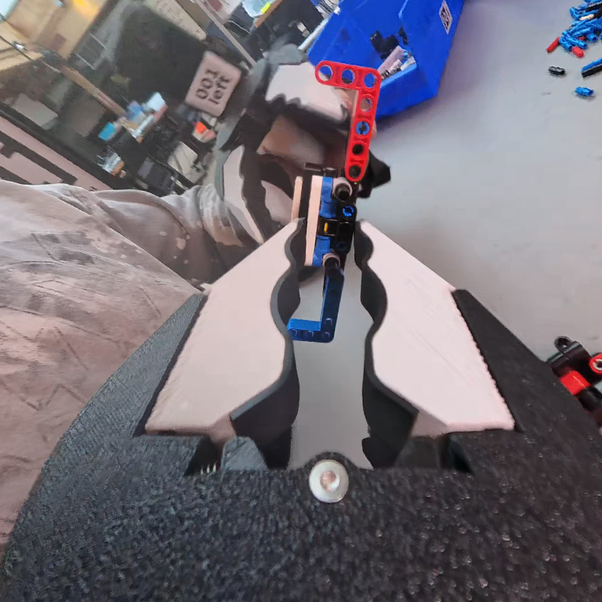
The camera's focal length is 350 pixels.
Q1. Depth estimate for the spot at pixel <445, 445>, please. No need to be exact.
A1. Close to 6 cm.

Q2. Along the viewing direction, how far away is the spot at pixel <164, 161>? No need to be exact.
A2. It's roughly 443 cm from the lens.

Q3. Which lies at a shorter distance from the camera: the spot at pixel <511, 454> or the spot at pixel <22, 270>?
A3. the spot at pixel <511, 454>

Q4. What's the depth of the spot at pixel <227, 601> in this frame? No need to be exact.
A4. 5 cm from the camera.

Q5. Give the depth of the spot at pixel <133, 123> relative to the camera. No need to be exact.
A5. About 413 cm.

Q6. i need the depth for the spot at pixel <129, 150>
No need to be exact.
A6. Approximately 345 cm.

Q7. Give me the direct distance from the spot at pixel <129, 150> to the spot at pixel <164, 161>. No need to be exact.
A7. 103 cm

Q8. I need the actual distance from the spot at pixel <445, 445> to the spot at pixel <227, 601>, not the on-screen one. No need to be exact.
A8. Looks like 4 cm.

